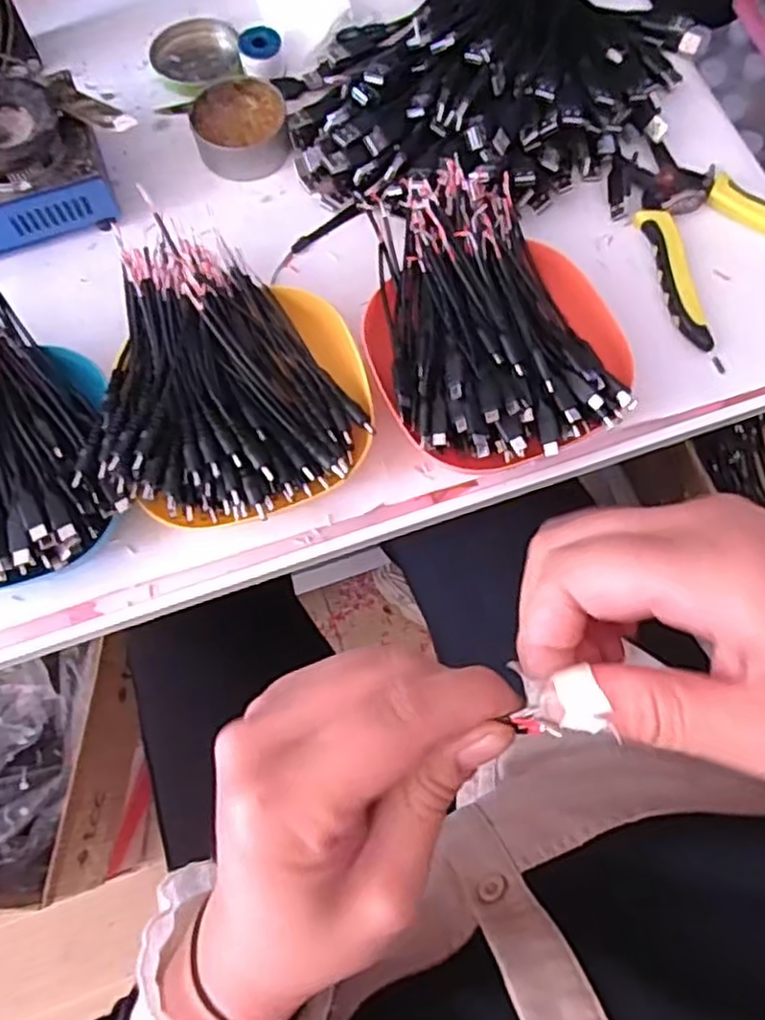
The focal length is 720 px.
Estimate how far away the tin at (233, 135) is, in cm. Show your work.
Endpoints: (239, 78), (238, 182)
Real size ≈ 7.1 cm
Size in the image = sqrt((239 - 238)^2 + (182 - 78)^2) = 104 px
Depth = focal length * real size / size in the image = 720 * 7.1 / 104 = 49.2 cm
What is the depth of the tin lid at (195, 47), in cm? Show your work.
Endpoints: (148, 52), (239, 52)
Real size ≈ 6.7 cm
Size in the image = 239 - 148 = 91 px
Depth = focal length * real size / size in the image = 720 * 6.7 / 91 = 53.0 cm
